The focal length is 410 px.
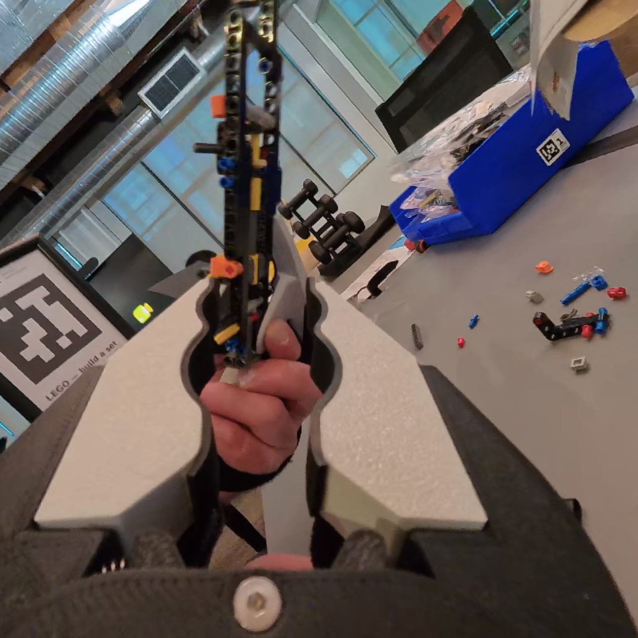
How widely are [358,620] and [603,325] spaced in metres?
0.317

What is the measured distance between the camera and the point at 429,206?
711mm

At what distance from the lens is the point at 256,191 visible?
0.201 m

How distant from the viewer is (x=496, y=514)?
0.223ft

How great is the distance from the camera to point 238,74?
0.556 feet

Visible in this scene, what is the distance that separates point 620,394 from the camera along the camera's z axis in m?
0.259

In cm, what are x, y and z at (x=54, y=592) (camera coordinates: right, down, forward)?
(-3.5, 3.6, 4.9)

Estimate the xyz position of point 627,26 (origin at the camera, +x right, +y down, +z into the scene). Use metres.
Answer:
(0.153, -0.149, 0.235)

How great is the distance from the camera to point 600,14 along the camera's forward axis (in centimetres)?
24.4

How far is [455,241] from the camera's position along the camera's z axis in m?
0.691

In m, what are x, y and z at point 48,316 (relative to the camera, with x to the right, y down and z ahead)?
(-0.482, -0.003, 0.659)

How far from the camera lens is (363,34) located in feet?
16.661

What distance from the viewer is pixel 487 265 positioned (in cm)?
53.2
